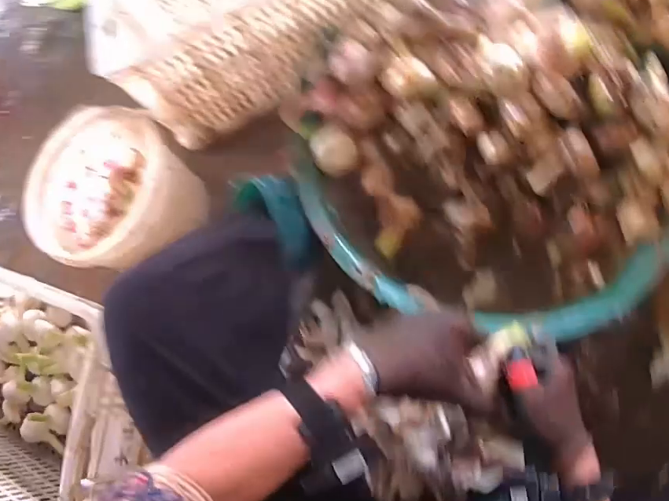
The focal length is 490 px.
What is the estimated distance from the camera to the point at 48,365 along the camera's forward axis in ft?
2.662

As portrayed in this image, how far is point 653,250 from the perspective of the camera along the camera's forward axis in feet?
1.803

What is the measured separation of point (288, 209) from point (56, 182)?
443 millimetres

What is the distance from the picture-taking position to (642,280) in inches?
21.70

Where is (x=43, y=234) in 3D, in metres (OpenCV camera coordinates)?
(-0.453, -0.035, 0.662)

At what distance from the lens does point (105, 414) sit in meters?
0.562

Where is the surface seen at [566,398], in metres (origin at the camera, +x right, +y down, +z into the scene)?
(0.199, 0.124, 0.369)

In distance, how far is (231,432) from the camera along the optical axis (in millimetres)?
315

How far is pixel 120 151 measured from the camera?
0.832 meters

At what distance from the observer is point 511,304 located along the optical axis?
23.76 inches

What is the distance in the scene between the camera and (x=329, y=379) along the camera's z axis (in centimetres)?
35.7

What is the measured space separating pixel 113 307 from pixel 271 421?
19.2 cm

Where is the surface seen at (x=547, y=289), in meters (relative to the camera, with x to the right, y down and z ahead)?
(0.275, 0.047, 0.584)

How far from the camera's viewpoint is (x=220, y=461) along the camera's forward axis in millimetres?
299
